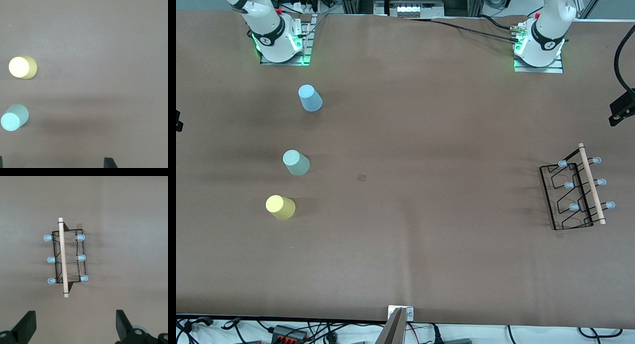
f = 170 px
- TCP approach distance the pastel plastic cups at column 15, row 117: 33.0 cm
